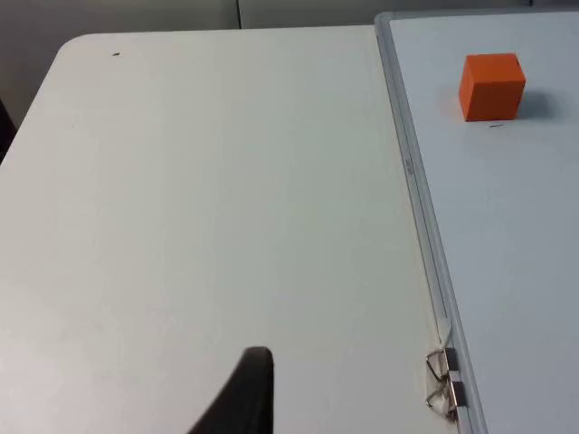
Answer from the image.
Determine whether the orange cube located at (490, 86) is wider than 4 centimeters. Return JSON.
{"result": true}
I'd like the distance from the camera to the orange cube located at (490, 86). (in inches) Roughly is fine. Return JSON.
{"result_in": 21}
